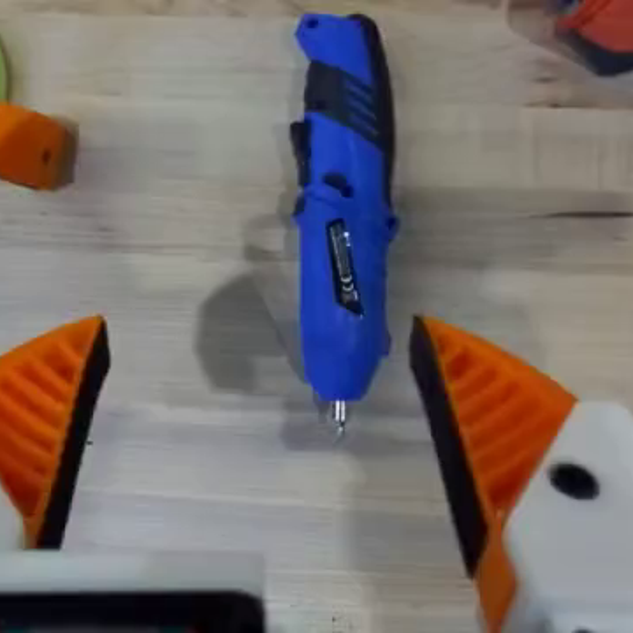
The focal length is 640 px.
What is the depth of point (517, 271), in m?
0.37
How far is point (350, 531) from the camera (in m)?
0.39
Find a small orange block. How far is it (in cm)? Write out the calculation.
Pixel: (11, 146)
Edge pixels: (0, 177), (19, 107)
Size in the image = √((19 − 0)² + (177 − 107)²) = 73 px
Physical size ≈ 3.7 cm
Distance from the camera = focal length × physical size ÷ size in the image = 640 × 3.7 ÷ 73 = 32.4 cm
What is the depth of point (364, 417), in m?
0.38
